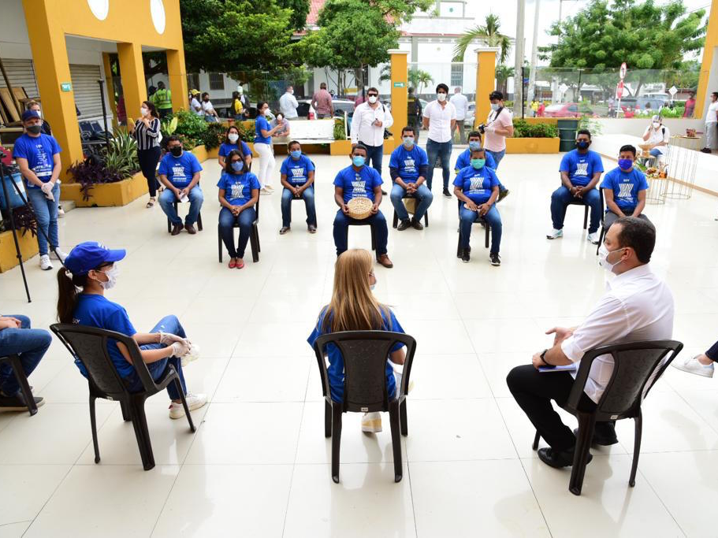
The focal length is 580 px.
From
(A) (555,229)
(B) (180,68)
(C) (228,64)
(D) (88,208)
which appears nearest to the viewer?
(A) (555,229)

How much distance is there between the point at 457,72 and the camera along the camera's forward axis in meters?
15.4

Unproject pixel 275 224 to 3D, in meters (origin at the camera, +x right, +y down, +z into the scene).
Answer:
(-1.24, -0.67, 8.62)

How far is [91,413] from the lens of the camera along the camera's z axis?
3.28 meters

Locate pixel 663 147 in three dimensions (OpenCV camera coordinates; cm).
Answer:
(582, -232, 1098)

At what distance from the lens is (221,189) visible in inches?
273

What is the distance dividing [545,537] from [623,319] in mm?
1108

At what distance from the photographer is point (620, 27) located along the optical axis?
2377 centimetres

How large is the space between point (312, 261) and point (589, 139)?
390cm

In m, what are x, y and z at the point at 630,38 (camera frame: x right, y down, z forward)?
(10.95, -9.27, 23.13)

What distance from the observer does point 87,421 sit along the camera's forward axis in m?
3.79

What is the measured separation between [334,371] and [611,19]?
25751 millimetres

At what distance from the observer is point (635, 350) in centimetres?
265

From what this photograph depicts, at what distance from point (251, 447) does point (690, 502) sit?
2412mm

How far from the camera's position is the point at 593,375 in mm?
2842

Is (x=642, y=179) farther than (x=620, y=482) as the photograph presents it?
Yes

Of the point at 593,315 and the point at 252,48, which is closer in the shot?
the point at 593,315

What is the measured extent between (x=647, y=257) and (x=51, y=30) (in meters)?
9.47

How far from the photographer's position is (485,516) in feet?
9.49

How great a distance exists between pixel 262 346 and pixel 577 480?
265 cm

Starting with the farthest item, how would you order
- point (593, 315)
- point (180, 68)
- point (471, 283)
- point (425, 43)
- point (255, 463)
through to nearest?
1. point (425, 43)
2. point (180, 68)
3. point (471, 283)
4. point (255, 463)
5. point (593, 315)

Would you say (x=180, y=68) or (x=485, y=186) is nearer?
(x=485, y=186)

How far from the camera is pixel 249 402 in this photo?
3945mm
